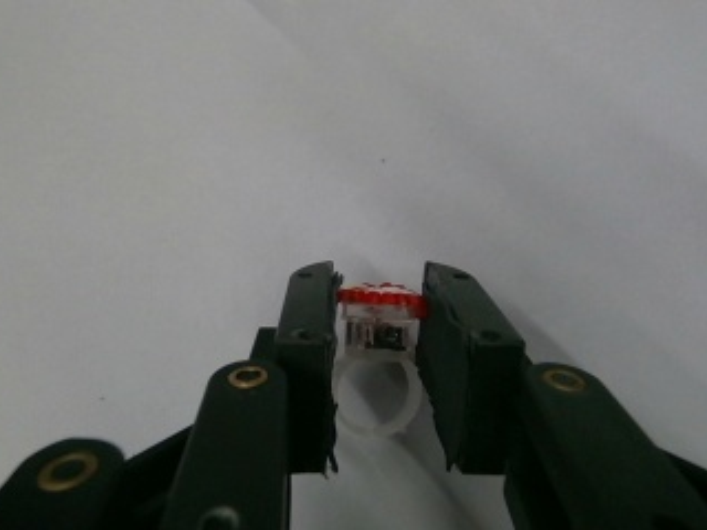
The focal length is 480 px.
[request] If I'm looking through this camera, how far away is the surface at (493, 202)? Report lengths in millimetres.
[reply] 131
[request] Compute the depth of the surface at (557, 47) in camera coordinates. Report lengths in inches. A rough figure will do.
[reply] 6
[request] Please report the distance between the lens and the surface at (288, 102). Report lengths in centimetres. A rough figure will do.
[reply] 15
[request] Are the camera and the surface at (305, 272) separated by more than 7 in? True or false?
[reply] False
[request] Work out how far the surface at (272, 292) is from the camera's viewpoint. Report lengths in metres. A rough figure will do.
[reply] 0.13
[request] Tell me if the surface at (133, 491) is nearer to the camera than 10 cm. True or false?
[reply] True
